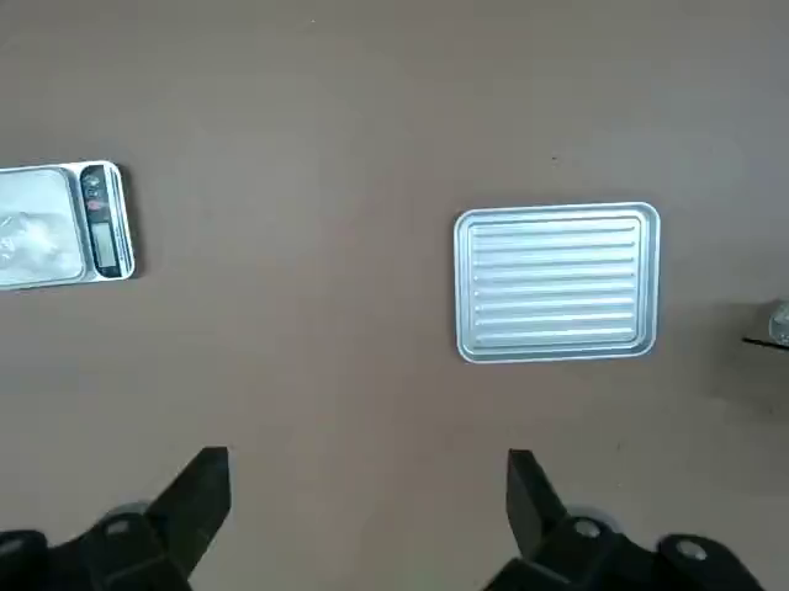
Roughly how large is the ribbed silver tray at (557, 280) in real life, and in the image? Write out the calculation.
Real size ≈ 26.0 cm
Edge pixels: (455, 287), (658, 279)
Size in pixels = √((658 − 455)² + (287 − 279)²) = 203 px
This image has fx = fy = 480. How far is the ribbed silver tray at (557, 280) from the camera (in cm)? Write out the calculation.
Distance = focal length × real size ÷ size in pixels = 480 × 26.0 ÷ 203 = 61.5 cm
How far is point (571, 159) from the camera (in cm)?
59.3
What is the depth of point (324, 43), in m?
0.57
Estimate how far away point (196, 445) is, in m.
0.66
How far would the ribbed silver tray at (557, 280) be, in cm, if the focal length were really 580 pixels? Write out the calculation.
Distance = focal length × real size ÷ size in pixels = 580 × 26.0 ÷ 203 = 74.3 cm
